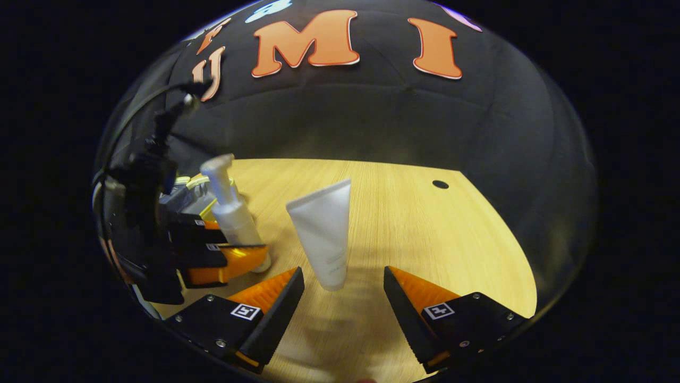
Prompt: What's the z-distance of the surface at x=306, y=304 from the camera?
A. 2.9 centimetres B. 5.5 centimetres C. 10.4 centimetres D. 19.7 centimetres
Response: D. 19.7 centimetres

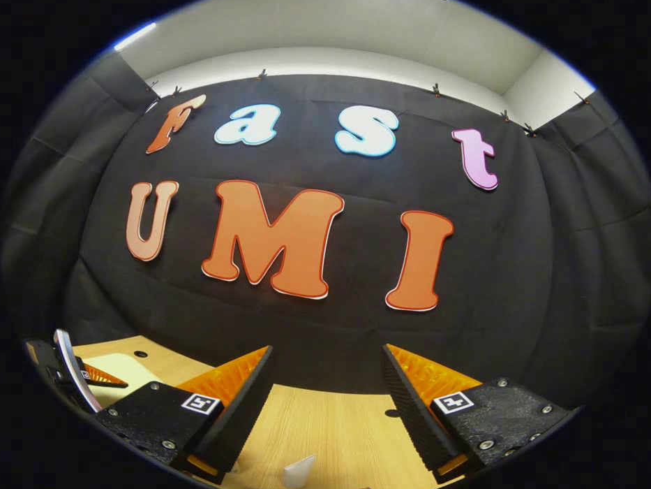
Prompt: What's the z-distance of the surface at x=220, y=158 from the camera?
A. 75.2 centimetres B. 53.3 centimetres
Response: B. 53.3 centimetres

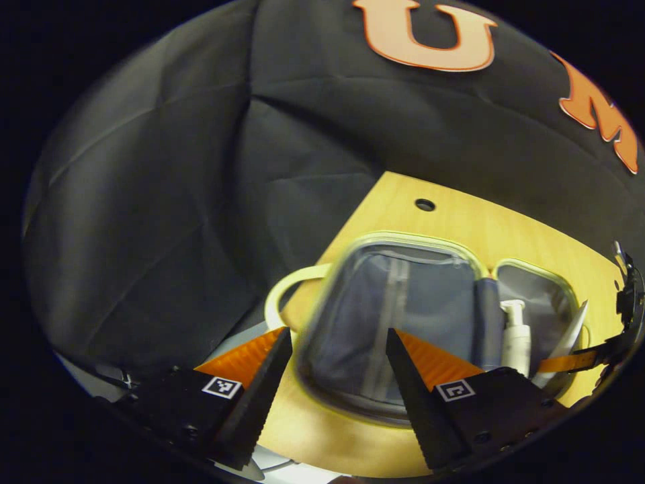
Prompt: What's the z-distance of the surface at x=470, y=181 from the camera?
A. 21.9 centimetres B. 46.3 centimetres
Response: B. 46.3 centimetres

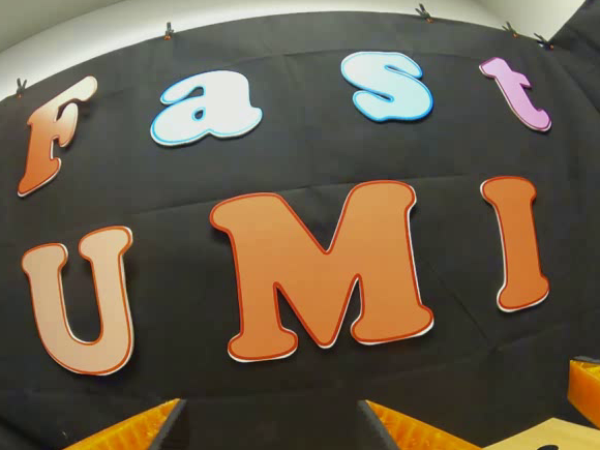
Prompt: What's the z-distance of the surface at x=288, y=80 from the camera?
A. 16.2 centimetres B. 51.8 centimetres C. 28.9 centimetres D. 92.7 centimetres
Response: B. 51.8 centimetres

